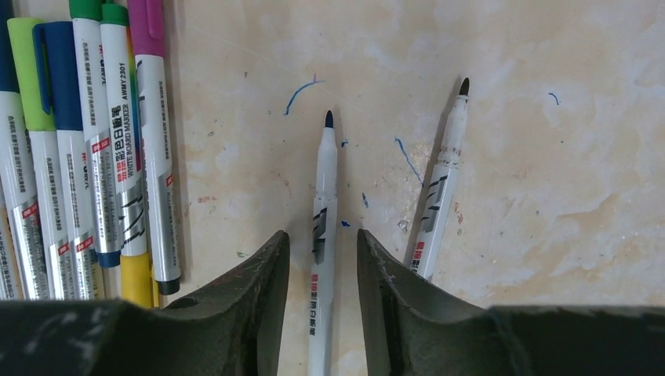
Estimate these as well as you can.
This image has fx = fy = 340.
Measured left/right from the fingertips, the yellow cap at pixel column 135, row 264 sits 0.082 metres left.
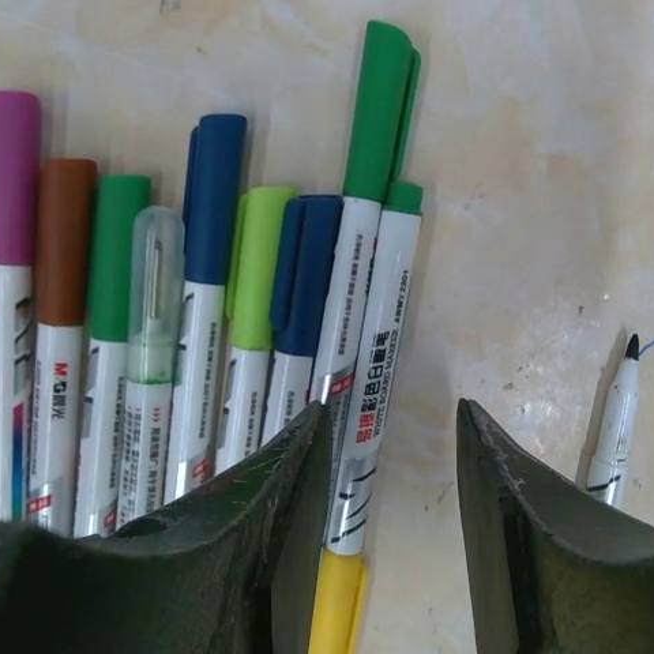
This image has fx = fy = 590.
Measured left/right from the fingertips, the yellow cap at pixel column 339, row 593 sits 0.016 metres left.
